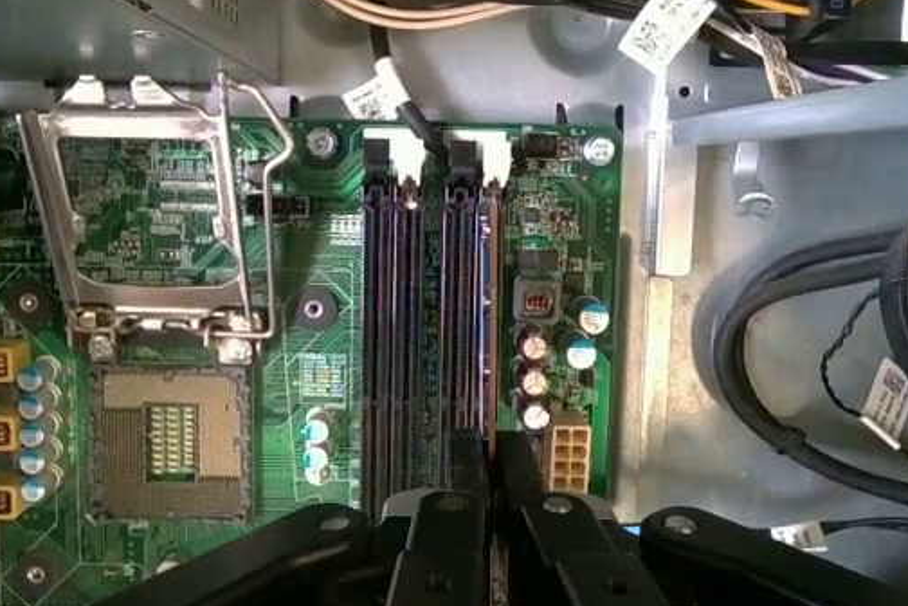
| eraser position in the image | not visible |
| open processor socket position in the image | <172, 442> |
